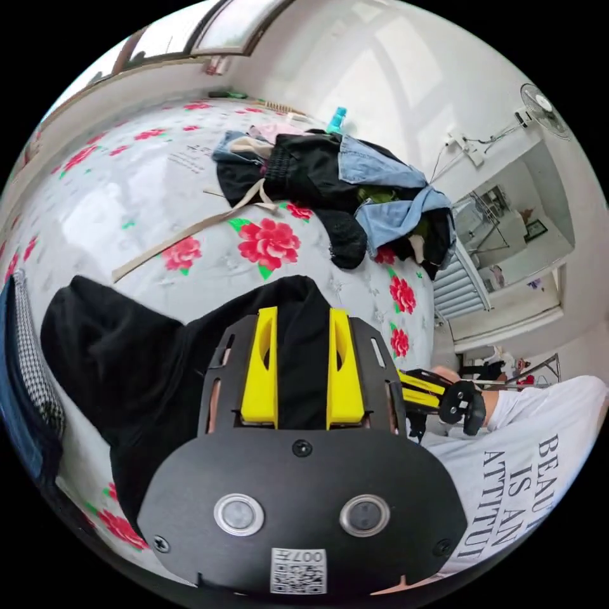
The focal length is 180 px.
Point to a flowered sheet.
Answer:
[127,209]

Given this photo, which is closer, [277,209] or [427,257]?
[277,209]

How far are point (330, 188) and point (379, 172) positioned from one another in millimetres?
270

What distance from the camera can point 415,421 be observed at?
46.5 centimetres

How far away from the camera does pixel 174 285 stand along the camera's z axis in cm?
33.6

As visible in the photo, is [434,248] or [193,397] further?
[434,248]

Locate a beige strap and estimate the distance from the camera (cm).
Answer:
(181,235), 37.7 cm

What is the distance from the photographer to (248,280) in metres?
0.428

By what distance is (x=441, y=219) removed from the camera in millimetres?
728

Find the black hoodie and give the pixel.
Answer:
[127,361]

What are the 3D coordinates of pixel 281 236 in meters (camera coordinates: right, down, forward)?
(-0.081, -0.227, 0.521)

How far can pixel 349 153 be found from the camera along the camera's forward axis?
58.3 cm

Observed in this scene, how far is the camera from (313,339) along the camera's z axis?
38.4 centimetres

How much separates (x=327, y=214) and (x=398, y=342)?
547mm

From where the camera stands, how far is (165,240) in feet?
1.165

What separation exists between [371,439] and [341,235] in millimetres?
622

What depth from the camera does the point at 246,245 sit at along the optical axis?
456 millimetres

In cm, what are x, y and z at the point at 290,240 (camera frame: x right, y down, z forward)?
(-5.4, -21.8, 53.3)

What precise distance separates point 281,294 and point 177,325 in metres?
0.239
